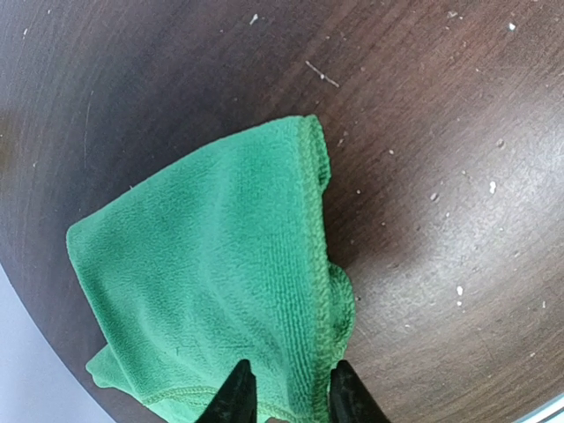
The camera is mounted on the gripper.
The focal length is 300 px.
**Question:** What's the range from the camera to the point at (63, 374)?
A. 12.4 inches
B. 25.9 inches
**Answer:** A

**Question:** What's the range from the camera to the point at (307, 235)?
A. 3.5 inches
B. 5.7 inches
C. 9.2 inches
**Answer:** A

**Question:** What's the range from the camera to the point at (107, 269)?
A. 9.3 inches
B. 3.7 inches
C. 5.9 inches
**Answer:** C

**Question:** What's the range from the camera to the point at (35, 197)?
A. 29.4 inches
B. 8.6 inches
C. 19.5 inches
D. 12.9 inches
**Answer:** B

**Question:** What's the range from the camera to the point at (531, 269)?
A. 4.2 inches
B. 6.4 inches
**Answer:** A

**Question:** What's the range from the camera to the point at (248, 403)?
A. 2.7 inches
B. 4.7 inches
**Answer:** A

